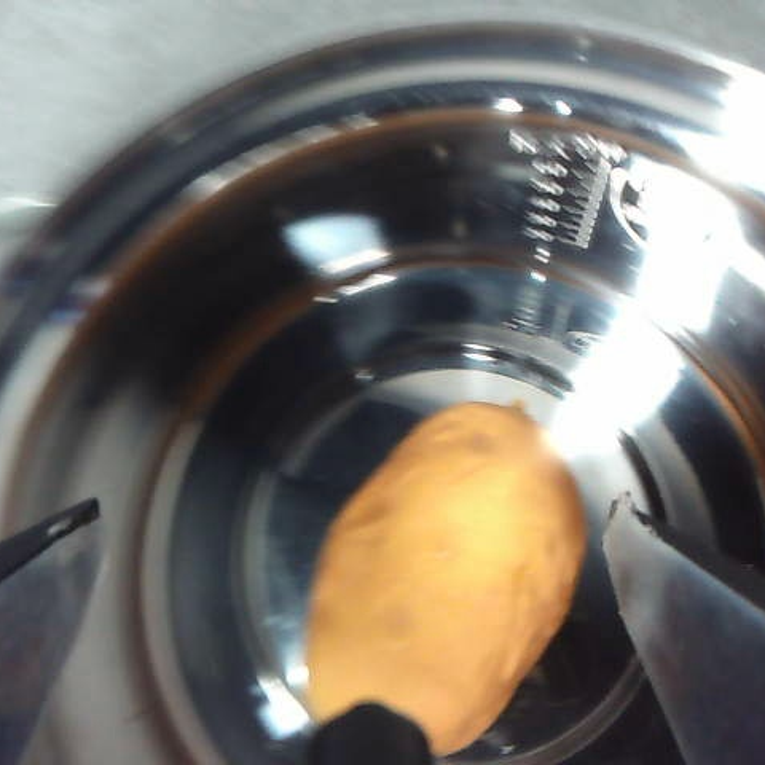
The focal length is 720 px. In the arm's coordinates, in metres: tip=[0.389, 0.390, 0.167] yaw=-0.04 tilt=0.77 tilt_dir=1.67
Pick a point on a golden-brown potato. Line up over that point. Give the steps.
Golden-brown potato: at (450, 564)
Where the gripper would land: (376, 549)
Error right in the picture ≈ 0.017 m
Error up in the picture ≈ -0.004 m
Picture right, in the arm's axes = (cos(yaw), sin(yaw)) = (cos(-0.04), sin(-0.04)) = (0.999, -0.040)
Picture up, in the arm's axes = (-sin(yaw), cos(yaw)) = (0.040, 0.999)
Move = error right · picture right + error up · picture up = 0.017 · (0.999, -0.040) + (-0.004) · (0.040, 0.999) = (0.017, -0.005) m
Goal = tip + move = (0.389, 0.390) + (0.017, -0.005) = (0.406, 0.385) m
Distance to move = √(0.017² + (-0.005)²) = 0.018 m
Already lined up (within 0.02 m)? 0.018 < 0.02, so yes
